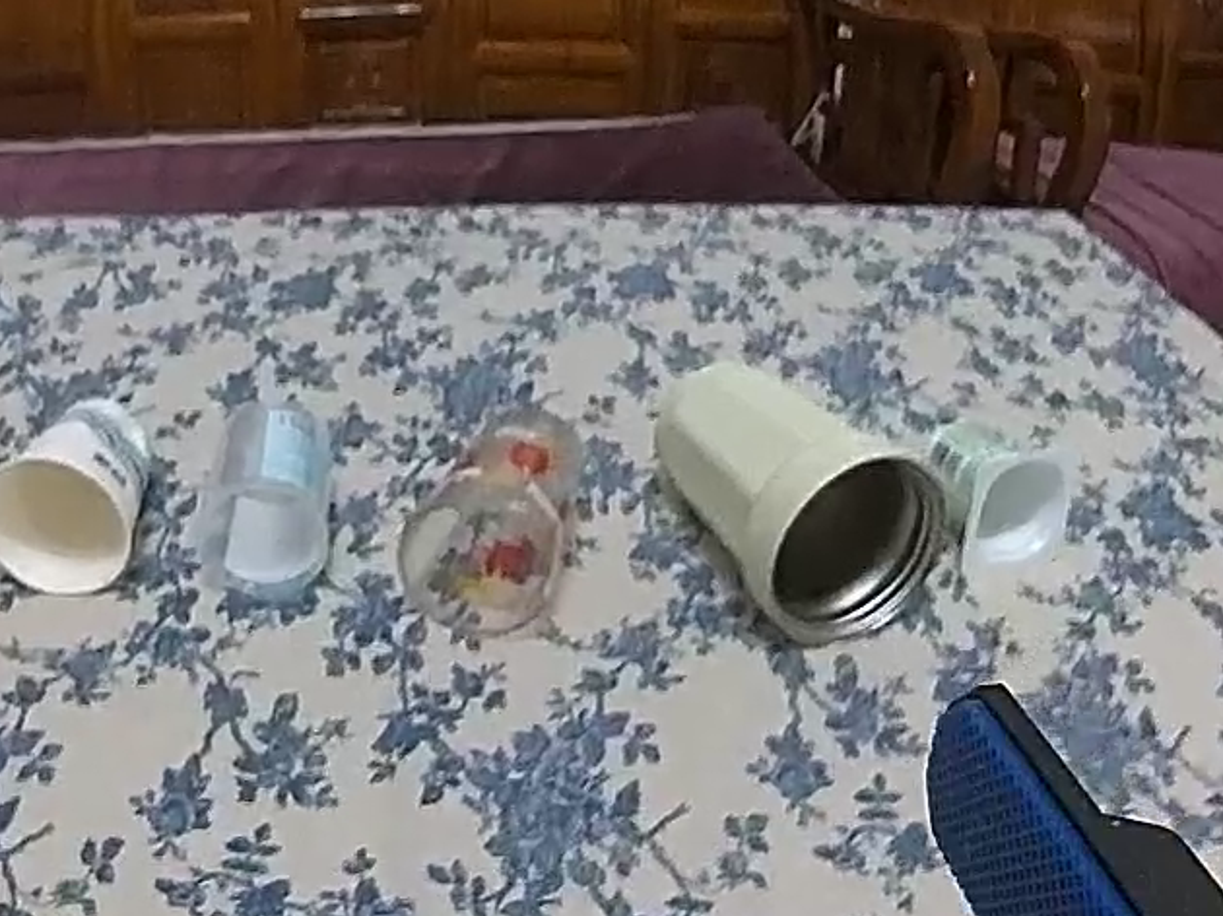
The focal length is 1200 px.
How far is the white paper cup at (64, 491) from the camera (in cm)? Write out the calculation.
Physical size ≈ 7.0 cm
Opposite edges: (27, 445), (127, 569)
Apparent size = sqrt((127 - 27)^2 + (569 - 445)^2) = 159 px
Depth = focal length * physical size / apparent size = 1200 * 7.0 / 159 = 52.8 cm
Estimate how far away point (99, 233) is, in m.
0.891
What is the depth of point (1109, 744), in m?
0.425
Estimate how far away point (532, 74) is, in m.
1.528
